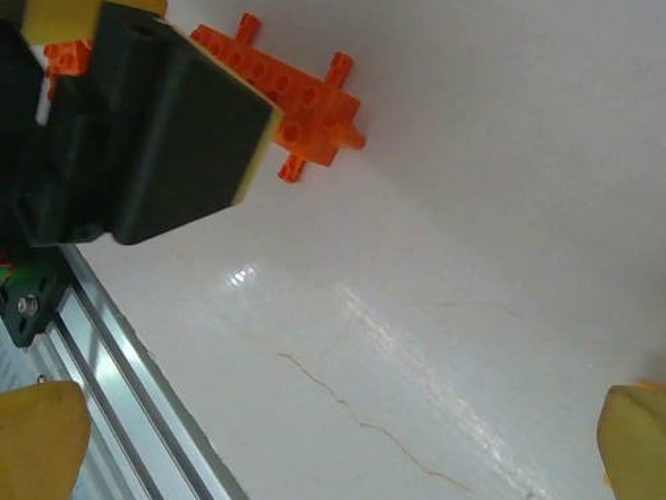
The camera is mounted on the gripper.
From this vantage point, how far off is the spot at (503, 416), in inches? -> 7.1 inches
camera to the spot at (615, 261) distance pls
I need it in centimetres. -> 16.2 centimetres
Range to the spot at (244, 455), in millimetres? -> 244 millimetres
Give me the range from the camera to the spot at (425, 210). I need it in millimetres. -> 199 millimetres
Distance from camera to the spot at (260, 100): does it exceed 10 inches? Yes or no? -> No
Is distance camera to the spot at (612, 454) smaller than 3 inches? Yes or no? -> No
